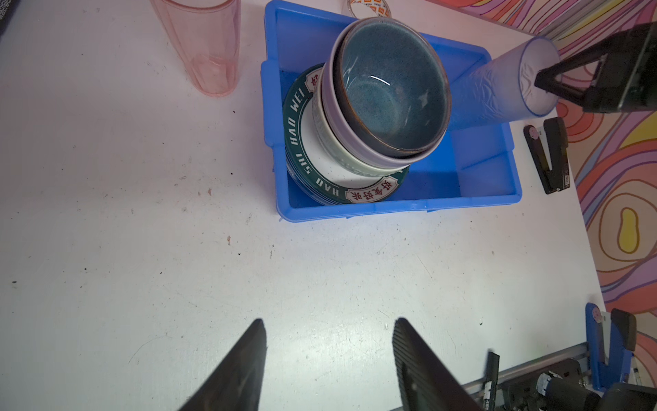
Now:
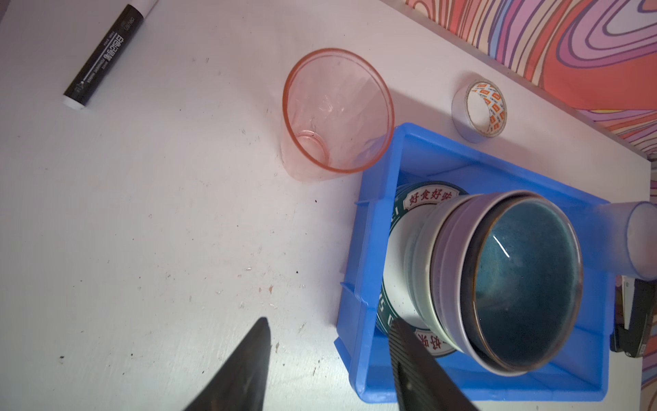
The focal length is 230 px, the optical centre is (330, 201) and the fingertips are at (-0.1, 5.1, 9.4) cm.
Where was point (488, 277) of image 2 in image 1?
[390, 120]
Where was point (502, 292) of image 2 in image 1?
[404, 128]
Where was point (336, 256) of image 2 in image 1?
[265, 154]
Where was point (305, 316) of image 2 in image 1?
[249, 209]
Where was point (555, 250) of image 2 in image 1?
[425, 69]
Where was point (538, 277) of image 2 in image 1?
[423, 99]
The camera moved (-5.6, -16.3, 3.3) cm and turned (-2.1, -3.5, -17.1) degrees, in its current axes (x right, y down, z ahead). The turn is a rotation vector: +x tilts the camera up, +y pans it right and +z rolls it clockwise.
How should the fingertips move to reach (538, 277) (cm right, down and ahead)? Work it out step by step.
In image 1: (423, 99)
Lens distortion: small, but non-square pixels can throw off triangulation
Depth by eye: about 24.4 cm
Right of the camera: about 22.1 cm
Down from the camera: about 7.6 cm
From the fingertips = (right, down, depth) - fingertips = (22.1, 7.6, 24.4) - (-0.1, 5.1, 9.4) = (22.2, 2.5, 15.0) cm
Between the fingers? no
